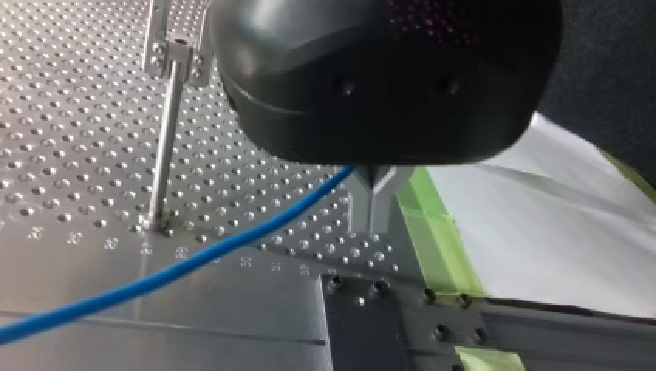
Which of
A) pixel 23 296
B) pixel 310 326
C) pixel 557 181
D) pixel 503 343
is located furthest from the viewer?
pixel 557 181

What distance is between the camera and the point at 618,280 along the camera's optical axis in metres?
0.45

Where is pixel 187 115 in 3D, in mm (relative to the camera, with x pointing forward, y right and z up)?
(411, -127, 74)

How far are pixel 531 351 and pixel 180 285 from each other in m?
0.25

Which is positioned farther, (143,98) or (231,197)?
(143,98)

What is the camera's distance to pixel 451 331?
318 mm

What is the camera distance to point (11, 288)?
23.7 cm

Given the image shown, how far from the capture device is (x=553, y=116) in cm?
79.2

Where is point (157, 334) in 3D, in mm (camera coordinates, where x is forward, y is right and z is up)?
(245, -91, -70)

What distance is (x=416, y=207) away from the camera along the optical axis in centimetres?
42.1

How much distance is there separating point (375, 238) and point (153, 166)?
175 mm

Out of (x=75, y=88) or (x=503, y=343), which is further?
(x=75, y=88)

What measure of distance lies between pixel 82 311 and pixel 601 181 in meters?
0.64

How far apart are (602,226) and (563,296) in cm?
18.8

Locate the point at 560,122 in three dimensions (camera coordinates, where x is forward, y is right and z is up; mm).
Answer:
(786, 379, 129)

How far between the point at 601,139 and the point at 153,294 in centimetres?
73.1

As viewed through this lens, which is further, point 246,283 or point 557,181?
point 557,181

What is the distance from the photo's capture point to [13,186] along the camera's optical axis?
286 millimetres

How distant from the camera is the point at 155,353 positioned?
0.24 m

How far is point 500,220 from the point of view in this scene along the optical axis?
46.0 centimetres

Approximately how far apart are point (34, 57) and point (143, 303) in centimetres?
27.2

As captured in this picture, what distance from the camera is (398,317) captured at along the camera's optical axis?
308mm

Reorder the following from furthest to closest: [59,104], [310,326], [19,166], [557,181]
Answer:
1. [557,181]
2. [59,104]
3. [19,166]
4. [310,326]
